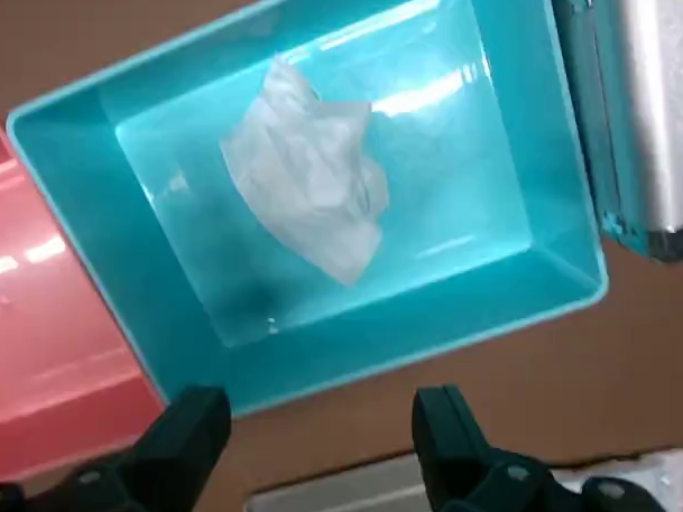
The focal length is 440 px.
> Could you estimate how far the blue box at (436, 323) is from the camera in inches?
13 inches.
> The point at (254, 167) vs the point at (677, 505): is the first one nearer the camera? Return a boolean.
True
> Along the viewing direction, how far away is the point at (234, 244) in inches?
15 inches.
